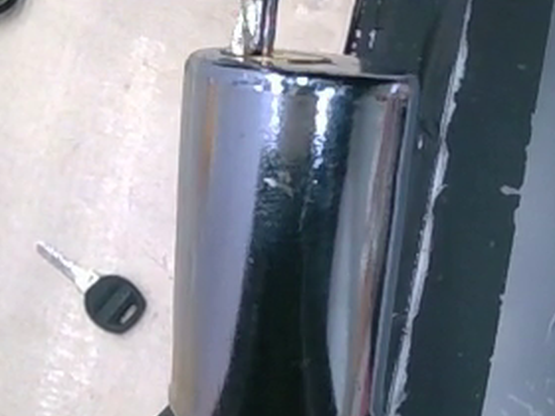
Q: Compute the depth of pixel x=290, y=319 in camera coordinates. I need it in m. Number only.
A: 0.086
Q: What depth does the camera see pixel x=526, y=313 at, in m? Number only.
A: 0.455
Q: How far apart are pixel x=54, y=16 and pixel x=290, y=319 in real space, point to point, in m? Number only.
A: 0.419
Q: depth from camera for pixel x=141, y=64
I need it in m. Number only.
A: 0.471
Q: What's the straight distance from pixel x=391, y=395 over to pixel x=526, y=313, in m? Number only.
A: 0.089
Q: Looking at this photo, what's the depth of pixel x=276, y=216, in m? Number only.
A: 0.083
